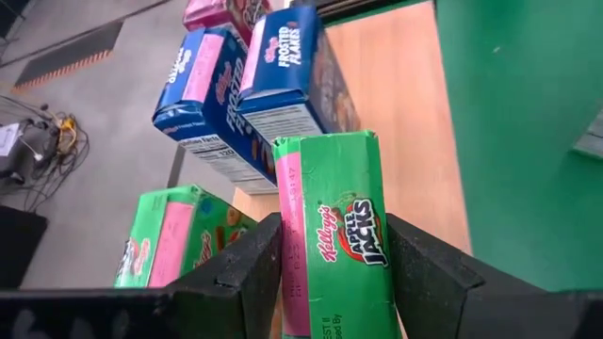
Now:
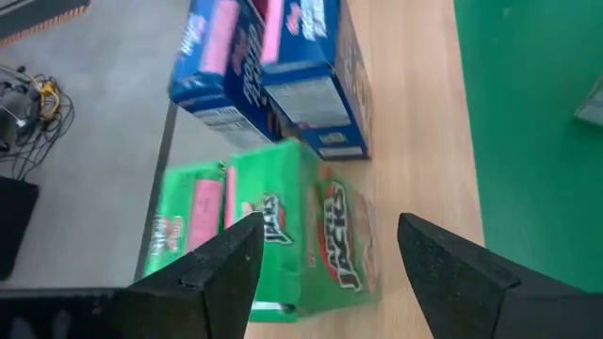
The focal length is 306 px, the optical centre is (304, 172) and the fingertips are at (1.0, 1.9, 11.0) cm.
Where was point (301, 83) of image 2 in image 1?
[278, 110]
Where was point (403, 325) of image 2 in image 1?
out of view
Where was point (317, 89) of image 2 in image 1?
[293, 116]
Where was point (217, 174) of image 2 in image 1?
[189, 198]
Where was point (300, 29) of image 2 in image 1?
[275, 59]
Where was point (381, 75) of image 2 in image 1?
[370, 110]
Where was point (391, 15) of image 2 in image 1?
[380, 53]
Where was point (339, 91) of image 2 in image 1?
[315, 118]
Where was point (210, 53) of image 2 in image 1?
[193, 82]
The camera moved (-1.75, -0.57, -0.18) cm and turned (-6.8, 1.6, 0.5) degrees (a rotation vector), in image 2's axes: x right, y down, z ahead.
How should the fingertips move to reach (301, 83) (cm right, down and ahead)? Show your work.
Match in image 1: (278, 110)
Lens distortion: small
With the camera's turn undone = (278, 110) rotated by (6.8, -1.6, -0.5) degrees = (268, 71)
Shift in x = 268 - 301 = -33 px
Pixels from centre = 268 - 304 = -36 px
Depth = (focal length * move right - pixels from centre * move ahead) / shift = (306 * (-1.75) - (-36) * (-0.18)) / (-33) = (-535.5 - 6.48) / (-33) = -541.98 / (-33) = 16.4 cm
Right of the camera = (x - centre x) * depth / focal length = (301 - 304) * 16.4 / 306 = -0.2 cm
Down from the camera = (y - centre y) * depth / focal length = (83 - 172) * 16.4 / 306 = -4.8 cm
Offset = (right, down, depth) - fingertips = (-0.2, -4.8, 16.4) - (1.0, 1.9, 11.0) = (-1.2, -6.7, 5.4) cm
Would the fingertips close on that exact spot? no
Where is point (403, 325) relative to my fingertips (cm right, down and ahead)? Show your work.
Match in image 1: out of view, so can't triangulate
Depth by eye ~ 20.3 cm
Right of the camera ~ 6.7 cm
Down from the camera ~ 10.3 cm
Offset = (right, down, depth) - fingertips = (6.7, 10.3, 20.3) - (1.0, 1.9, 11.0) = (5.7, 8.4, 9.3) cm
Would the fingertips close on that exact spot? no
